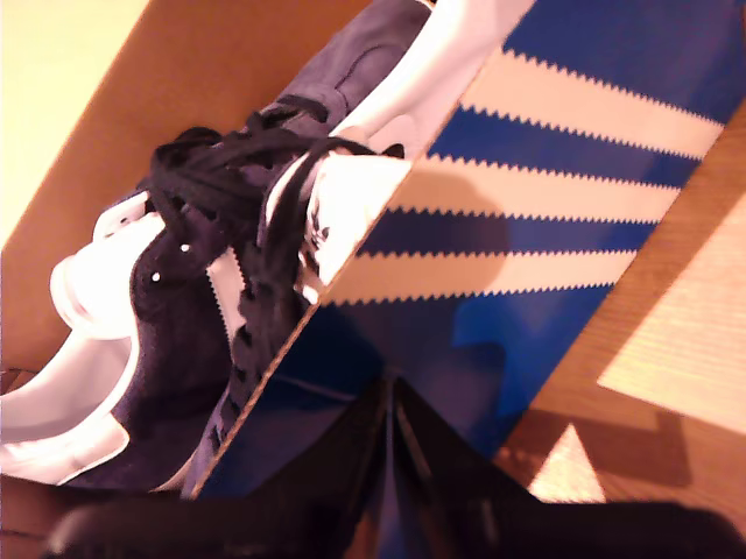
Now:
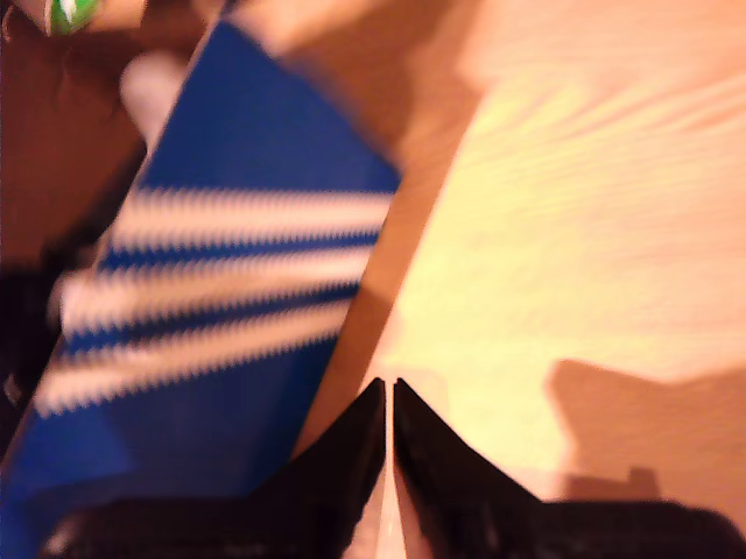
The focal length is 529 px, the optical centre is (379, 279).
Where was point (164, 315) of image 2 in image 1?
[489, 207]
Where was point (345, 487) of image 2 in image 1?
on the gripper
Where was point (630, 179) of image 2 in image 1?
out of view
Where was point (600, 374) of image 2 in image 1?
out of view
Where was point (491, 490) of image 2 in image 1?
on the gripper
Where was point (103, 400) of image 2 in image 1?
[401, 305]
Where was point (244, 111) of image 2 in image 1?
out of view
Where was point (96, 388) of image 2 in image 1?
[400, 288]
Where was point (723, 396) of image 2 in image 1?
out of view
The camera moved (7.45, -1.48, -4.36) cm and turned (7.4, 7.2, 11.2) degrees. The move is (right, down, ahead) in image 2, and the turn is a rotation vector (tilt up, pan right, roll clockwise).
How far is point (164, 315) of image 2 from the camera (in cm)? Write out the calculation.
Same point in image 1: (489, 207)
Lens distortion: small
Corrected for the turn = (489, 207) rotated by (-7.4, -7.2, -11.2) degrees = (412, 263)
Parallax in x = 412 - 164 = 248 px
Pixels from centre = 412 - 379 = 33 px
Depth = (focal length * move right - pixels from centre * move ahead) / parallax = (529 * 7.45 - 33 * (-4.36)) / 248 = (3941.05 - (-143.88)) / 248 = 4084.93 / 248 = 16.5 cm
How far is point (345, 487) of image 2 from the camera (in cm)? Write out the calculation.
Same point in image 1: it moves with the camera, so can't triangulate
Estimated depth: about 8.1 cm
